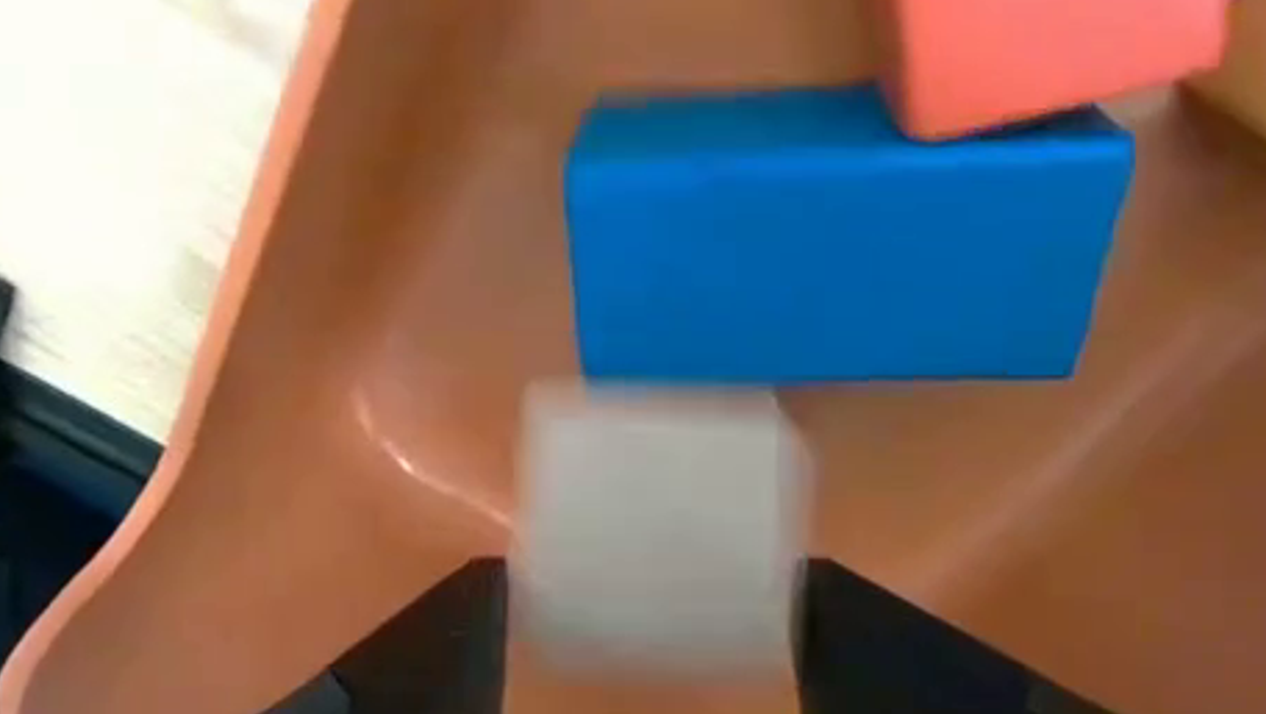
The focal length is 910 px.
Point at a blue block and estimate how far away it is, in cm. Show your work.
Pixel: (809, 248)
Endpoints: (571, 241), (1112, 228)
Size in the image = √((1112 − 571)² + (241 − 228)²) = 541 px
Physical size ≈ 5.8 cm
Depth = focal length × physical size ÷ size in the image = 910 × 5.8 ÷ 541 = 9.8 cm
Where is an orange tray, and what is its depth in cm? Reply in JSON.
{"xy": [1164, 515], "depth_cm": 13.8}
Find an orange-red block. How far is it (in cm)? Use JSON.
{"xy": [1048, 18], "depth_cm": 8.7}
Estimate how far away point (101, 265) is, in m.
0.158
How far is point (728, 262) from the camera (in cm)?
10.3
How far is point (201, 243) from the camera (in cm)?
15.3
